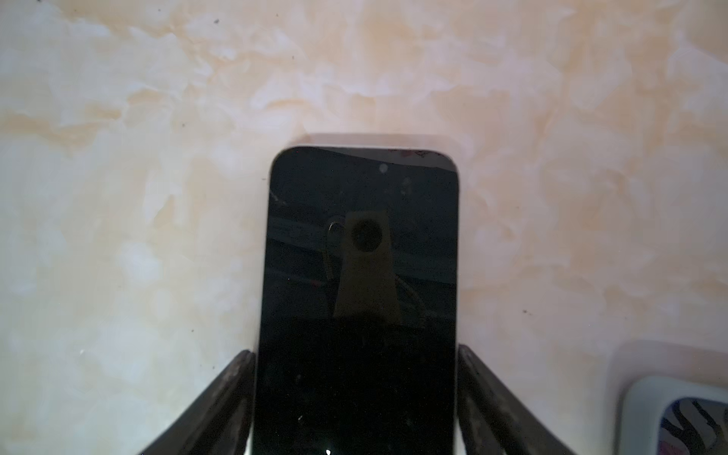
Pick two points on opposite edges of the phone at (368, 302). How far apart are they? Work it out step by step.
Real size ≈ 6.9 cm
Edges: (262, 300), (456, 305)
Size in pixels = √((456 − 262)² + (305 − 300)²) = 194 px
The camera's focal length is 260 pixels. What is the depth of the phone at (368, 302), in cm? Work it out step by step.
Depth = focal length × real size / size in pixels = 260 × 6.9 / 194 = 9.2 cm
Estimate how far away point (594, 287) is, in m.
0.10
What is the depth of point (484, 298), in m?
0.10
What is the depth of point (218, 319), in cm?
9.8
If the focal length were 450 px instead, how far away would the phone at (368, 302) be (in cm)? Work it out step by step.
Depth = focal length × real size / size in pixels = 450 × 6.9 / 194 = 16.0 cm
